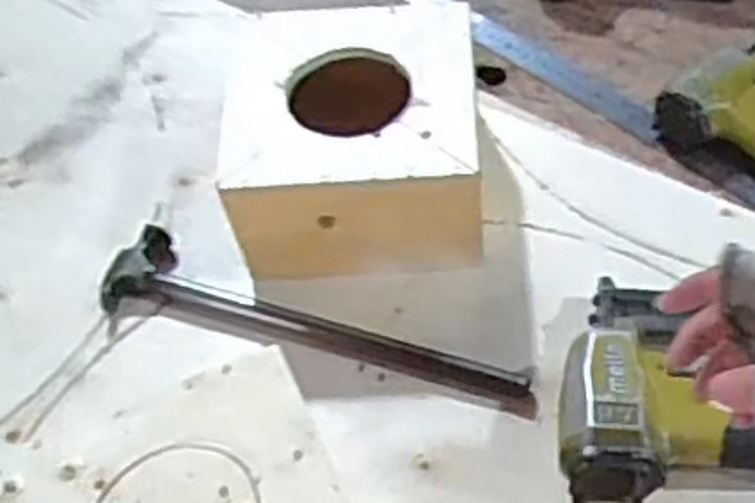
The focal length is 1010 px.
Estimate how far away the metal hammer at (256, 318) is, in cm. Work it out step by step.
Opposite edges: (105, 271), (528, 376)
True size parallel to the image plane ≈ 29.5 cm
Size in pixels = √((528 − 105)² + (376 − 271)²) = 436 px
Depth = focal length × true size / size in pixels = 1010 × 29.5 / 436 = 68.3 cm
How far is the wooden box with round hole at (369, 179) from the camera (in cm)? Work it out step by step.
Opposite edges: (348, 9), (348, 275)
True size parallel to the image plane ≈ 19.1 cm
Size in pixels = 275 − 9 = 266 px
Depth = focal length × true size / size in pixels = 1010 × 19.1 / 266 = 72.5 cm
